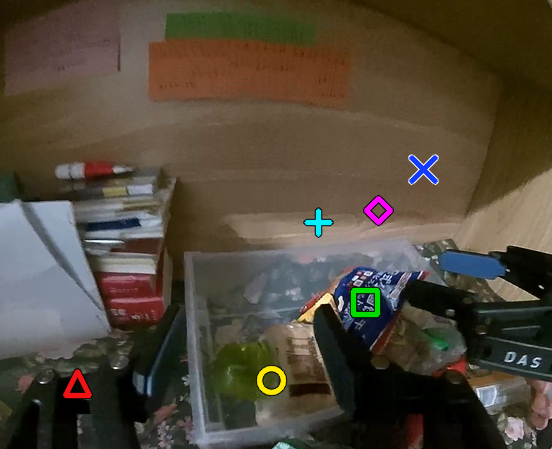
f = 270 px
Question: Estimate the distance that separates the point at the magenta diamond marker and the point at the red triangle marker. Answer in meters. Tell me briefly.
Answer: It comes to 0.381 meters.

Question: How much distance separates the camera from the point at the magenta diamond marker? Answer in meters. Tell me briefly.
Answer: Looks like 0.365 meters.

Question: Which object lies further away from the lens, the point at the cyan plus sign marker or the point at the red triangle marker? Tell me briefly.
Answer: The point at the cyan plus sign marker, I'd say.

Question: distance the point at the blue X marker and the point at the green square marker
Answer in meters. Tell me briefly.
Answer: Best guess: 0.246 meters.

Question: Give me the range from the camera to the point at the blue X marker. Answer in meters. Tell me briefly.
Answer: That's 0.345 meters.

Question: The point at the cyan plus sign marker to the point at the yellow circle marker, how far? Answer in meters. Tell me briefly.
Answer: They're about 0.229 meters apart.

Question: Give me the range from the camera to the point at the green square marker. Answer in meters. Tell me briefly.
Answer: 0.209 meters from the camera.

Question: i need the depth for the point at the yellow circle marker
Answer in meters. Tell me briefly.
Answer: 0.154 meters or so.

